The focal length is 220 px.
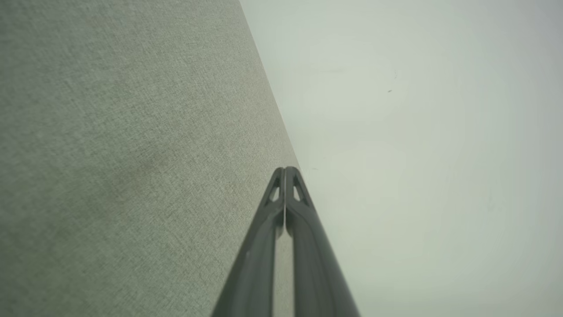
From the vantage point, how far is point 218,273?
7.47 inches

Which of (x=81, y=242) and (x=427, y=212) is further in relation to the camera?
(x=427, y=212)

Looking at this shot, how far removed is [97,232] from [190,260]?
0.070 metres

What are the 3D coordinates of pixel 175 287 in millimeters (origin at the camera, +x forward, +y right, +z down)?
(152, -77, 87)

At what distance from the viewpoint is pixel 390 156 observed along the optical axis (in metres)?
0.620

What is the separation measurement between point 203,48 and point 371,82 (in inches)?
17.47

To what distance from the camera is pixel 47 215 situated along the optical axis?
0.099m

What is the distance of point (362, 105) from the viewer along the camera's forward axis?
568mm

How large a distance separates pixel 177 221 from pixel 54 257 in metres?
0.072

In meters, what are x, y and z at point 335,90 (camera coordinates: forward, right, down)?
(0.565, 0.144, -0.205)

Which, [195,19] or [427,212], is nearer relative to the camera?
[195,19]

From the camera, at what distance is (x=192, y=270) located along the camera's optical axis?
0.167 meters

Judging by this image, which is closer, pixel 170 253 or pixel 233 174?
pixel 170 253

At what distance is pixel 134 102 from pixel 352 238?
2.678 feet

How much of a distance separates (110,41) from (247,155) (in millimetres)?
173

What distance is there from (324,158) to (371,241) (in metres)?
0.389

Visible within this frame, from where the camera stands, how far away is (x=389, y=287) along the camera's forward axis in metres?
0.898

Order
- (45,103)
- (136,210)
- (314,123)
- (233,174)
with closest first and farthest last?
(45,103) → (136,210) → (233,174) → (314,123)

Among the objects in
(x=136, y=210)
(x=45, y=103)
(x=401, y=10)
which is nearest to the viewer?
(x=45, y=103)

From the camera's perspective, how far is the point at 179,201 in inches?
6.58

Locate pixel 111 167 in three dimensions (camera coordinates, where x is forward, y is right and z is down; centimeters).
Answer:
(12.9, -10.5, 0.0)

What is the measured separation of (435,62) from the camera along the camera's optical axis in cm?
48.3

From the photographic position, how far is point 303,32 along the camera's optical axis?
1.682 ft
